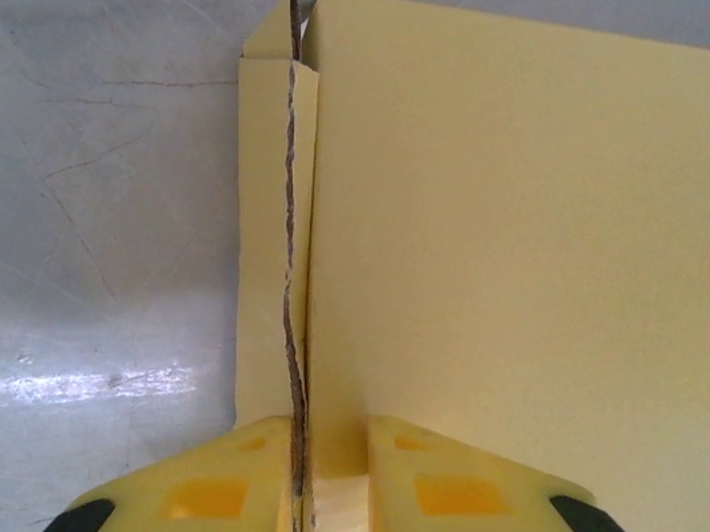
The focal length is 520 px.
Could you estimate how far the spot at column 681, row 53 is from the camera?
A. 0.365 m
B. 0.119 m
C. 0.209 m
B.
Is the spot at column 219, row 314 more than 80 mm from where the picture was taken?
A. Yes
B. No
A.
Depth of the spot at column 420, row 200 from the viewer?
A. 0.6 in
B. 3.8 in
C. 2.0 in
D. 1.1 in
B.
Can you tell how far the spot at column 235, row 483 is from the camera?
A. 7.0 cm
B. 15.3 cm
A.
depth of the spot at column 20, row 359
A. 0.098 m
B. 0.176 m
A.
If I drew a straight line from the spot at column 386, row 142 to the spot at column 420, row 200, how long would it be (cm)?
1.3 cm
